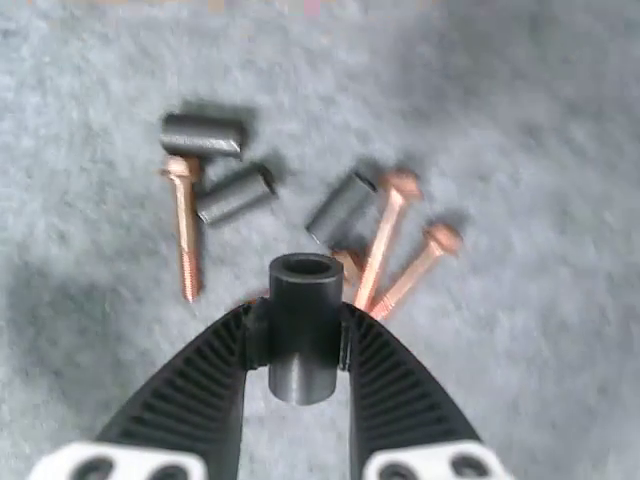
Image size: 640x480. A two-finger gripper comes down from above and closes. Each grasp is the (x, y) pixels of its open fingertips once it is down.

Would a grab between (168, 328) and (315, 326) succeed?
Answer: No

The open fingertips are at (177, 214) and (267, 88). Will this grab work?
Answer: No

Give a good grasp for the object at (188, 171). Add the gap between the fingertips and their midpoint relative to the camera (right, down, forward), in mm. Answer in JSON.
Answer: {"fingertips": [[206, 96], [221, 281]], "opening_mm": 89, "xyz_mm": [-55, -22, 215]}

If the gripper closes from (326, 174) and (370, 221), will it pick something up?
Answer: Yes

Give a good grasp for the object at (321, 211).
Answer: [[310, 178], [371, 231]]

